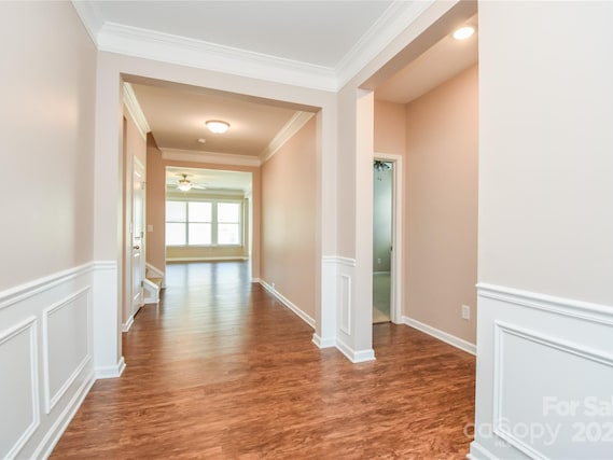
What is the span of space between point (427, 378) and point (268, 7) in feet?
9.68

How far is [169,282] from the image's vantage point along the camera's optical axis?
21.7 feet

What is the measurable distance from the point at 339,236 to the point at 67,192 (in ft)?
7.00

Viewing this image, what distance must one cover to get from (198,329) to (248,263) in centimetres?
709

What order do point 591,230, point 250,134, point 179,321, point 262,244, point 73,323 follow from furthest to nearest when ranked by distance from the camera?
point 262,244 > point 250,134 > point 179,321 > point 73,323 > point 591,230

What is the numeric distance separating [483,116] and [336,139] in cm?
166

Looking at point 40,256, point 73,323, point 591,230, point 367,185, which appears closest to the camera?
point 591,230

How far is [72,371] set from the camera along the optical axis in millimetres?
1924

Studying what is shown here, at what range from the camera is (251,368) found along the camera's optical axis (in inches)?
99.5

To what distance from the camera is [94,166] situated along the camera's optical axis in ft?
7.55

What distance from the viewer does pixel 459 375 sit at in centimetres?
240

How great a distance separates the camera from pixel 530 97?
4.17 feet

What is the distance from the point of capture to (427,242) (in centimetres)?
340

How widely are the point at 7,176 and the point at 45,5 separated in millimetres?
967

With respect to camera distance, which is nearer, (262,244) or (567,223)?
(567,223)

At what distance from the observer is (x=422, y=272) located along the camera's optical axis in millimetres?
3475

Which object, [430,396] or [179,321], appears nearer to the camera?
[430,396]

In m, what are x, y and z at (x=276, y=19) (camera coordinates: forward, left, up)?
(2.20, 0.22, 1.53)

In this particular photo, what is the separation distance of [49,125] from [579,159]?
242 centimetres

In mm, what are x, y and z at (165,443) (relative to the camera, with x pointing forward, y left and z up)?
(1647, 762, -1154)

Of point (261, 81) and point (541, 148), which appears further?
point (261, 81)

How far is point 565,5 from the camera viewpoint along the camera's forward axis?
3.78 feet

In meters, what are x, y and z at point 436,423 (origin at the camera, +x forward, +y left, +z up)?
(1.80, -0.78, -1.16)
